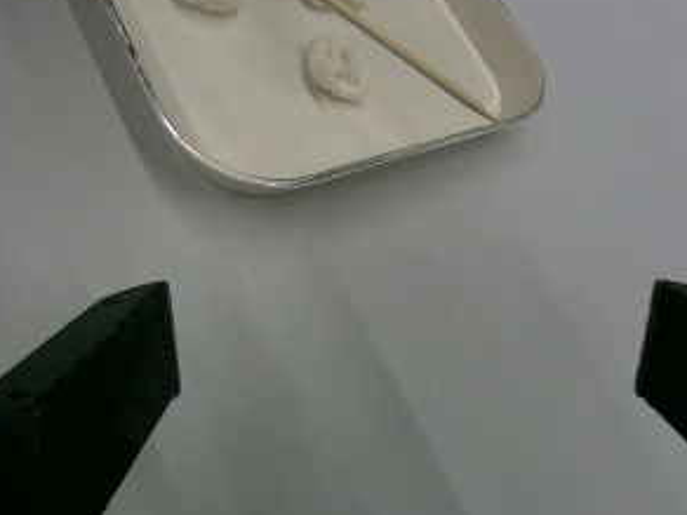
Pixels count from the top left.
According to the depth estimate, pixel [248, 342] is 13.6 centimeters from the camera.
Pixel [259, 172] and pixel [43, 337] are 7.2 centimeters apart.
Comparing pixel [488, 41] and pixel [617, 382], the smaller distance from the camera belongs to pixel [617, 382].
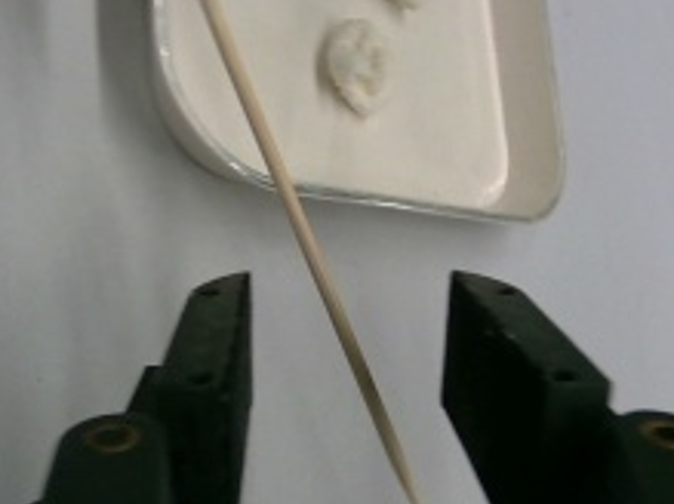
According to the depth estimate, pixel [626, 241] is 29.5 centimeters from the camera.
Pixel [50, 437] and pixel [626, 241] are 25.1 centimeters apart.
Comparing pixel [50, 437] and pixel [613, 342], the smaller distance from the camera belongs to pixel [50, 437].
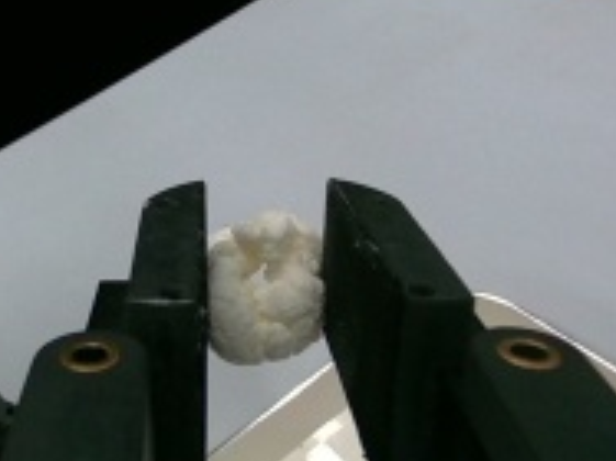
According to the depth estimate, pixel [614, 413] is 6.6 centimeters from the camera.
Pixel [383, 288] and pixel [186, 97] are 42.0 centimeters apart.
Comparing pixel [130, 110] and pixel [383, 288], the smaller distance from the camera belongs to pixel [383, 288].
